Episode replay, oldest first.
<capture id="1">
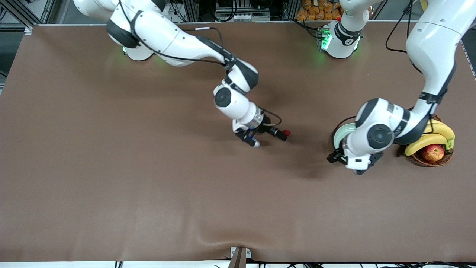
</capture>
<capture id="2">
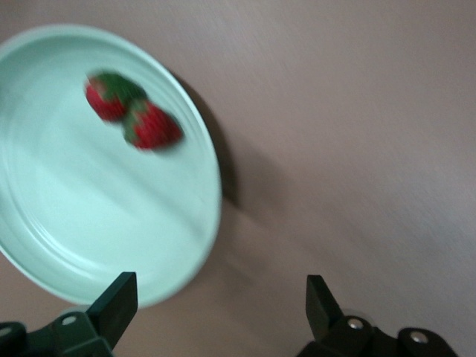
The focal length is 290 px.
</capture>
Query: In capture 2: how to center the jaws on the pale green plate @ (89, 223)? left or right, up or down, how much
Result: Needs 11 cm left and 2 cm up to point at the pale green plate @ (89, 223).
